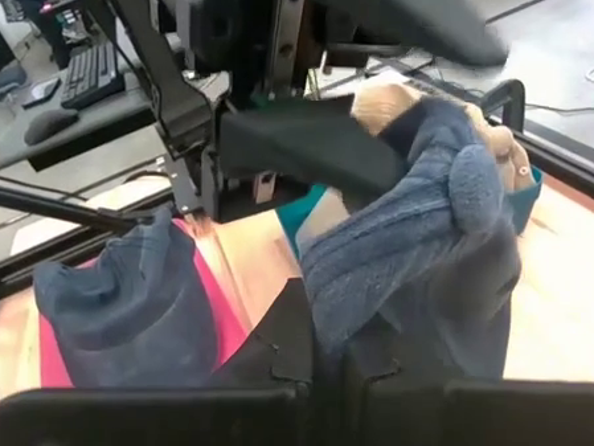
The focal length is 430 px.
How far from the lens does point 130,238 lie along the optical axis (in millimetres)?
413

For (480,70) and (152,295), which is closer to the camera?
(480,70)

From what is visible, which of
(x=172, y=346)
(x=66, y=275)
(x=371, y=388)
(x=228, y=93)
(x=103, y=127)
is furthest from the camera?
(x=103, y=127)

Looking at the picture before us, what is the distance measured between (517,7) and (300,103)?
11.981 feet

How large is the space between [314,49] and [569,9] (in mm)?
3390

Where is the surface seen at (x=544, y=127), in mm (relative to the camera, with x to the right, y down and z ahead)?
(1105, -427, 1981)

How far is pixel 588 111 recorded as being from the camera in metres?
1.988

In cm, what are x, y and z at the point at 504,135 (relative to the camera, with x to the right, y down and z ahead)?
(19.2, -8.1, 40.8)

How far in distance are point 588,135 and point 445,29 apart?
215.6 centimetres

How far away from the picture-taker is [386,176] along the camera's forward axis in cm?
12.7

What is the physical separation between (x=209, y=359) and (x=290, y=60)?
1.002 feet

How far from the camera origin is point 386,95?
1.524ft

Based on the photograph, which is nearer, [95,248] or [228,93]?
[228,93]

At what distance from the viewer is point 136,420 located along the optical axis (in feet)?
0.111

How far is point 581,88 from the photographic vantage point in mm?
2147

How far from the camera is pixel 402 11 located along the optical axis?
0.314 ft

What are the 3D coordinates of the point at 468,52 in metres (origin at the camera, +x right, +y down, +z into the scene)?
(0.036, -0.036, 0.092)

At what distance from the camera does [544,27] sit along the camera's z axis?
8.988 feet

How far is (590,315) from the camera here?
1.241 feet

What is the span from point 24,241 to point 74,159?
26.9 cm

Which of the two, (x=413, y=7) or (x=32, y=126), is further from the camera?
(x=32, y=126)

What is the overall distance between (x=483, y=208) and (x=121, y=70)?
1047mm

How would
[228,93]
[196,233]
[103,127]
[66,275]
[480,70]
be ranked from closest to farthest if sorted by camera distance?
[480,70]
[228,93]
[66,275]
[196,233]
[103,127]
